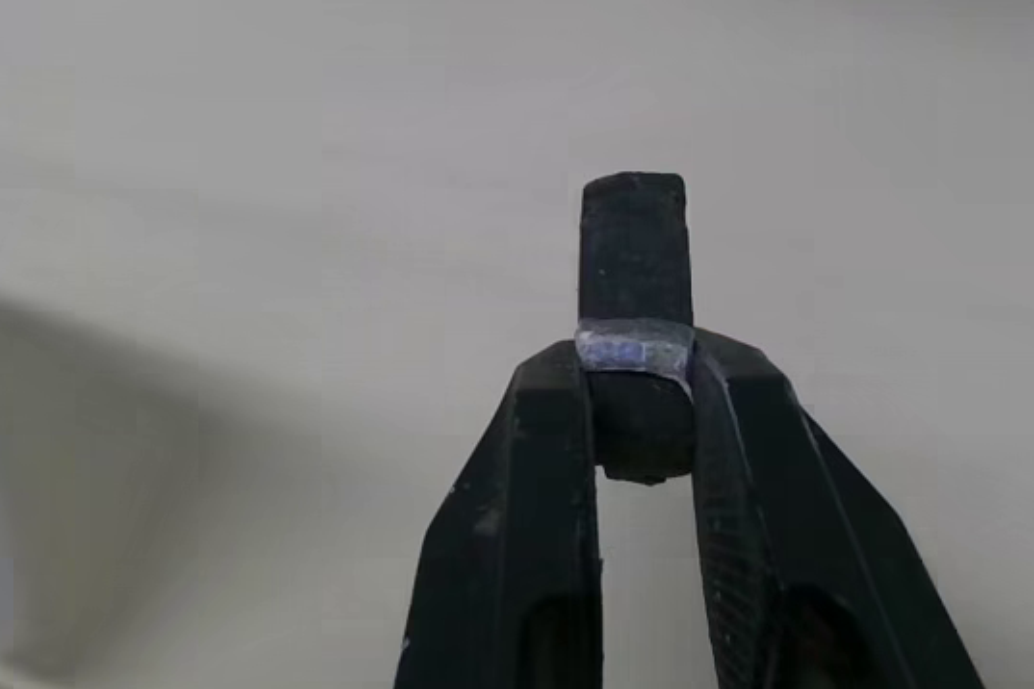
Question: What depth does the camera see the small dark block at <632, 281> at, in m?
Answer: 0.098 metres

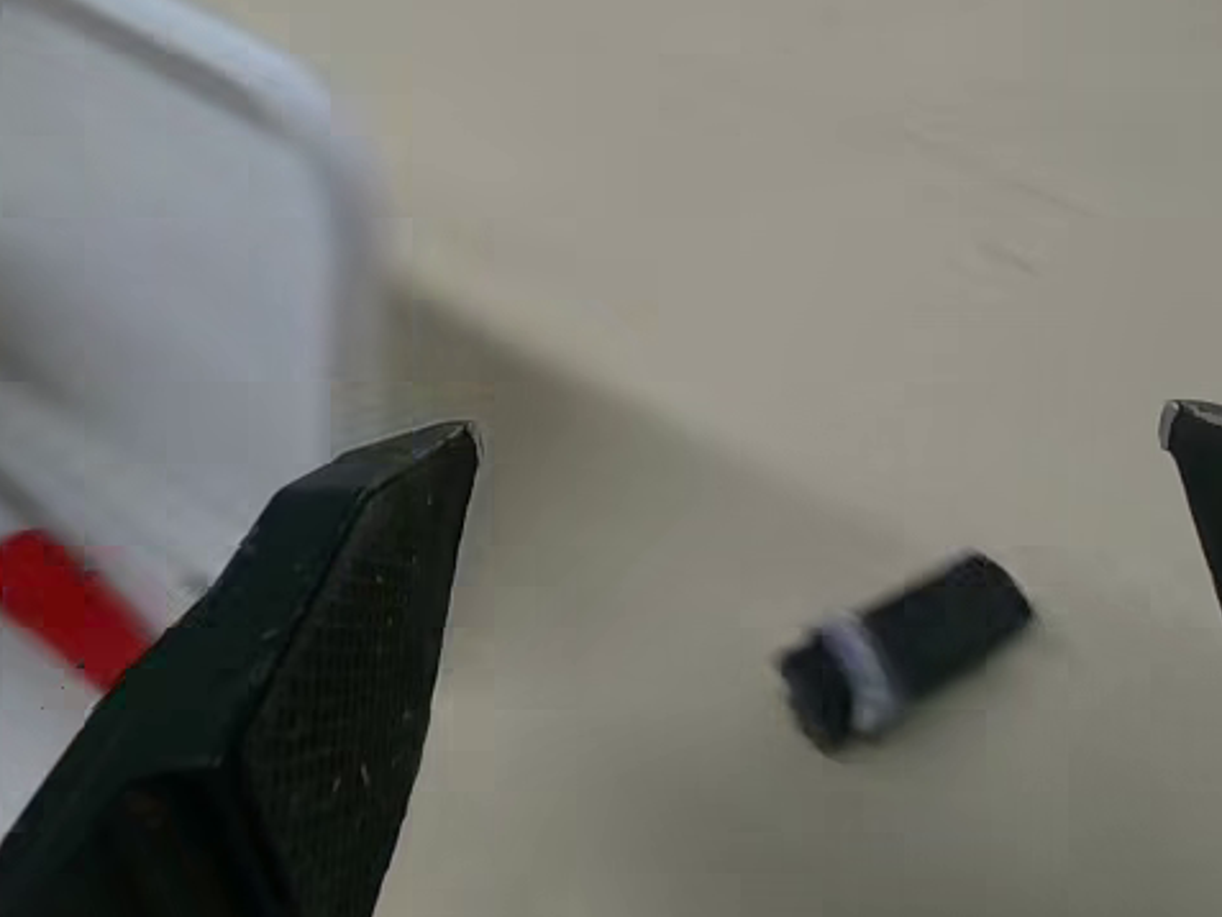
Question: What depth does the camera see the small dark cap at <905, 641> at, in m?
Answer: 0.155 metres

